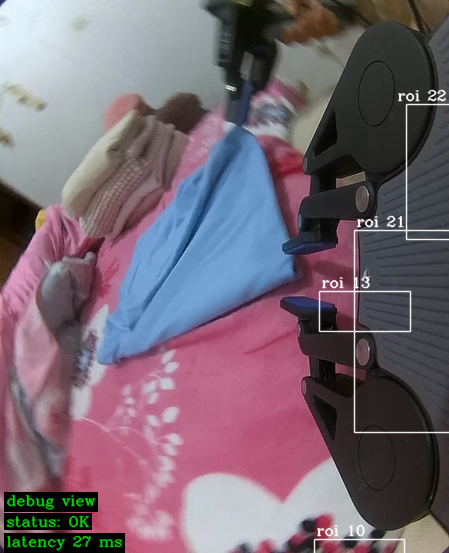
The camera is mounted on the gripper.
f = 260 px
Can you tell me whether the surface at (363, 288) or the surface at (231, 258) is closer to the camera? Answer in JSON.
{"value": "surface at (363, 288)"}

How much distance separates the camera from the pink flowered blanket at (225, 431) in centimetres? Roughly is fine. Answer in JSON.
{"value_cm": 16}

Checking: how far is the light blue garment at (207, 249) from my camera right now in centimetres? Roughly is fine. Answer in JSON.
{"value_cm": 24}

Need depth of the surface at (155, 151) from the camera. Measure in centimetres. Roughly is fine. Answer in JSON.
{"value_cm": 55}

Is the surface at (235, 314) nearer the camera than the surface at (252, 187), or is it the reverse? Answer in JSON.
{"value": "surface at (235, 314)"}

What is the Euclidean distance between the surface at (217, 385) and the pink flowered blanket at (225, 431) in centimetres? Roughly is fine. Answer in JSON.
{"value_cm": 4}

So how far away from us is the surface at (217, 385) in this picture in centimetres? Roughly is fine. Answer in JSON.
{"value_cm": 18}

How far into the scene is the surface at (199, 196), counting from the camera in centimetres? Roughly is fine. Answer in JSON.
{"value_cm": 27}

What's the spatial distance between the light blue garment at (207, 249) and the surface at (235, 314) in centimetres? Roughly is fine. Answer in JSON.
{"value_cm": 7}

